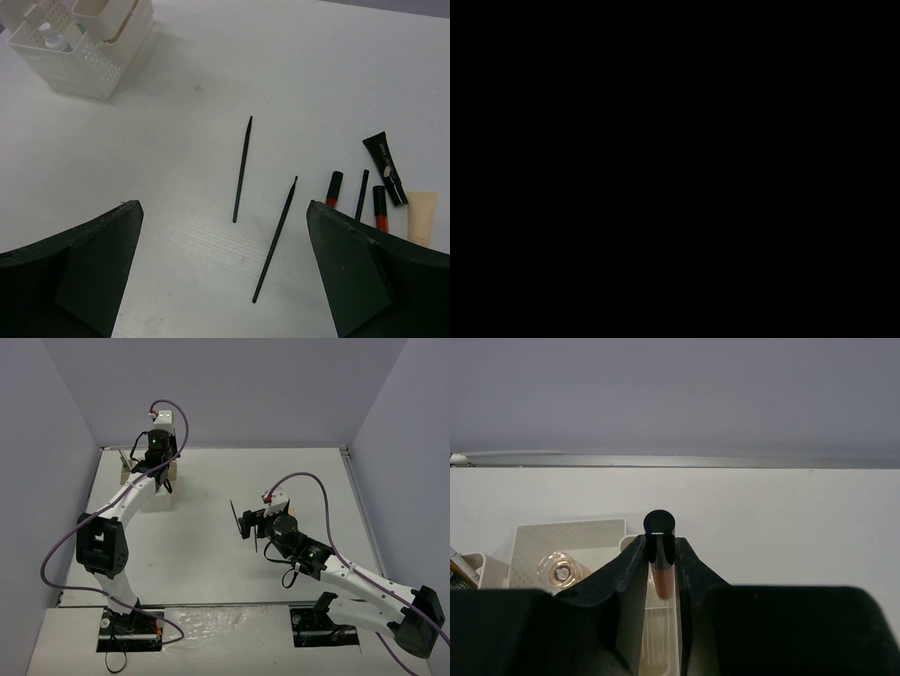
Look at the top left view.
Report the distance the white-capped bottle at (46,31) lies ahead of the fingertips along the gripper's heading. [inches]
roughly 12.4 in
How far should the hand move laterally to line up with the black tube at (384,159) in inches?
right: 7.9 in
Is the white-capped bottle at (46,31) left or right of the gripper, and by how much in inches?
left: 9.9 in
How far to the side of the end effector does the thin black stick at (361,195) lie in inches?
right: 6.7 in
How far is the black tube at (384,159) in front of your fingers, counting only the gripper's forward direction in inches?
roughly 5.9 in
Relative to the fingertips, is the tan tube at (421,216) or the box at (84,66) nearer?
the tan tube
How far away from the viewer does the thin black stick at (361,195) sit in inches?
roughly 13.3 in
